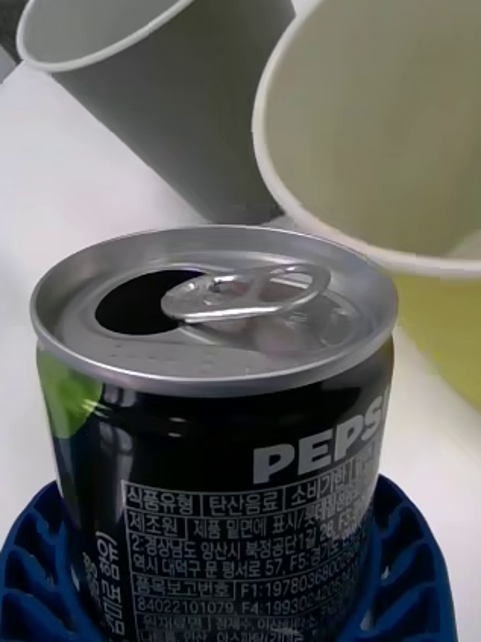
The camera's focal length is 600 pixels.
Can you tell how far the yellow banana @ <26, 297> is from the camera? This image doesn't seem to have a yellow banana in it.
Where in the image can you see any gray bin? <161, 22>
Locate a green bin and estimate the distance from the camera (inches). <466, 158>, 14.6 inches
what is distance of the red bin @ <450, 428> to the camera I don't see any red bin in this image.
